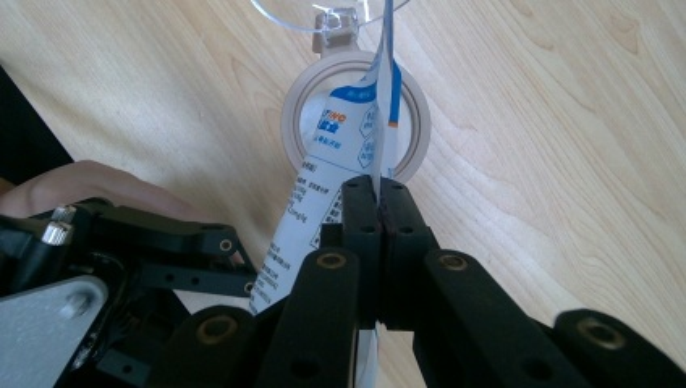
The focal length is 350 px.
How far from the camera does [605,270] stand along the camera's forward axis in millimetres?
298

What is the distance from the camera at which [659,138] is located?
301 mm

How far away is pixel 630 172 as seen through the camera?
29.9 cm

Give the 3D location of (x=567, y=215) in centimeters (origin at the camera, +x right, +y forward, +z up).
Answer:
(18.9, 29.4, -1.9)

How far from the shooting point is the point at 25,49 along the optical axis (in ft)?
0.835

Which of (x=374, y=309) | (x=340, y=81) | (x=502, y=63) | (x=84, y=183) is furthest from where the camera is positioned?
(x=502, y=63)

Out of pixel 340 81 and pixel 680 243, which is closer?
pixel 340 81

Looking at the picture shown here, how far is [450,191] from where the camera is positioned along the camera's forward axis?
284 millimetres

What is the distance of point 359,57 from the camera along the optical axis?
183mm

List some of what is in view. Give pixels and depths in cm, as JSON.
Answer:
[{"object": "round beige jar", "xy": [313, 97], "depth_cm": 18.6}, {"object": "white pouch", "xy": [340, 154], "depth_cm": 14.5}]

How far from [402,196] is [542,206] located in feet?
0.789

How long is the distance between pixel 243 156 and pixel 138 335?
5.76 inches

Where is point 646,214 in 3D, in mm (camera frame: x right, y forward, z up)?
(262, 301, -18)

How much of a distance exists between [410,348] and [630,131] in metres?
0.262

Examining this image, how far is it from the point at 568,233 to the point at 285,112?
25.9 cm

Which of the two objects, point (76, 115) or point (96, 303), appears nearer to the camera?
point (96, 303)

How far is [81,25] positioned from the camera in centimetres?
25.8

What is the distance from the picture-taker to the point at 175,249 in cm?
14.2
